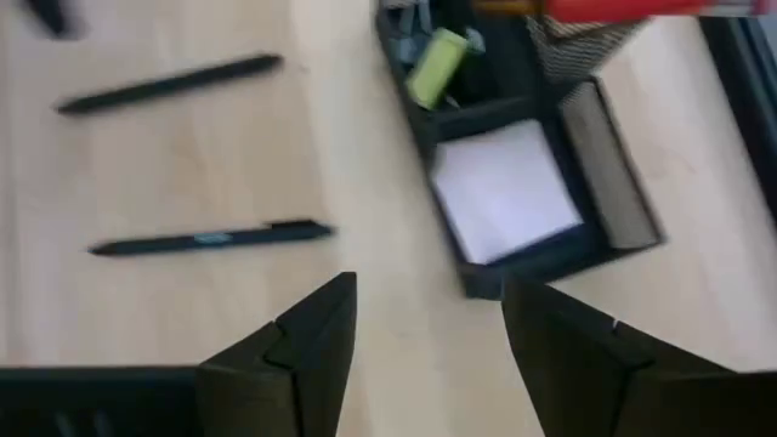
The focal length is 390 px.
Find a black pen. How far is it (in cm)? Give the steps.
Pixel: (300, 230)
Edges: (89, 249), (330, 228)
Size in pixels = √((330 - 89)² + (249 - 228)²) = 242 px
True size ≈ 14.7 cm
Distance from the camera = focal length · true size / size in pixels = 390 · 14.7 / 242 = 23.7 cm
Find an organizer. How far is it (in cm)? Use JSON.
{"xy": [516, 83], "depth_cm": 23.0}
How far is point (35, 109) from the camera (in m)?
0.249
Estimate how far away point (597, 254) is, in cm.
24.9
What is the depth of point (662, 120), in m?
0.279
